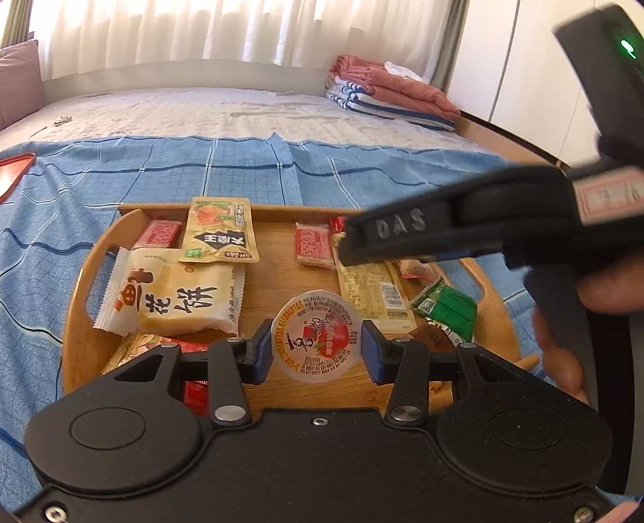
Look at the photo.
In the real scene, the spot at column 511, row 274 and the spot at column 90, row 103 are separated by 140.5 cm, point to point.
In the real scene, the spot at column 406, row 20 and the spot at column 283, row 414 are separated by 180.1 cm, point to point.
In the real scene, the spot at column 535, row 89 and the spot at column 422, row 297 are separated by 116.7 cm, point to point.
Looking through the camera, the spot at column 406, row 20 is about 121.5 cm away.
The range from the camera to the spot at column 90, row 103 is 81.4 cm.
